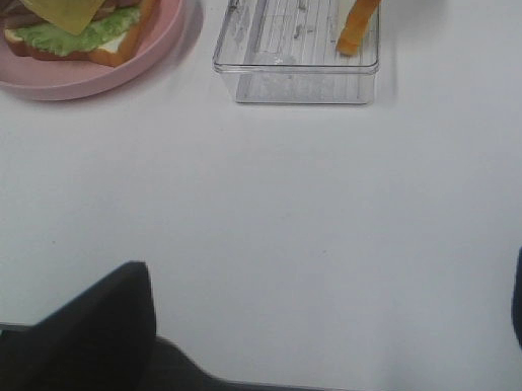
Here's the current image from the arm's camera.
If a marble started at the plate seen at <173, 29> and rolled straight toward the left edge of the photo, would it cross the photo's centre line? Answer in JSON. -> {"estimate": "no"}
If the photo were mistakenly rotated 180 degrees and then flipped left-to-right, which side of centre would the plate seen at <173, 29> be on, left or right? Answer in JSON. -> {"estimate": "left"}
